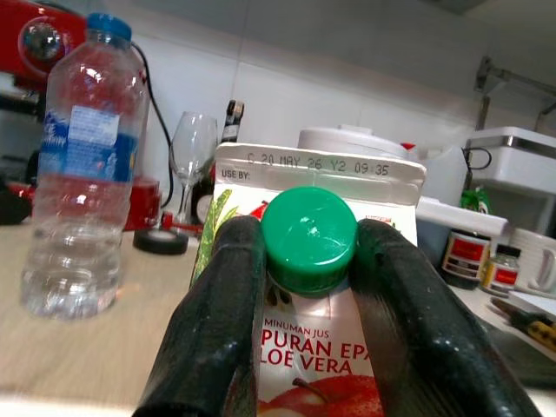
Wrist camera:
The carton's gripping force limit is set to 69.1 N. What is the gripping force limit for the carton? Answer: 69.1 N
Find the depth of the spot at pixel (68, 115). I need it in cm. Answer: roughly 23.1 centimetres
Given the spot at pixel (380, 243) and the spot at pixel (93, 49), return the one farther from the camera. Answer: the spot at pixel (93, 49)
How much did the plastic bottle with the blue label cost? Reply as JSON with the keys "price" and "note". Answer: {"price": null, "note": "The photo doesn't show what the bottle cost."}
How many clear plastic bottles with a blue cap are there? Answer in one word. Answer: One
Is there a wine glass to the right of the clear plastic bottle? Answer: Yes, a wine glass stands to the right of the clear plastic bottle.
Work out whether the juice carton at (316, 287) or the spot at pixel (43, 314) is the more distant one. Answer: the spot at pixel (43, 314)
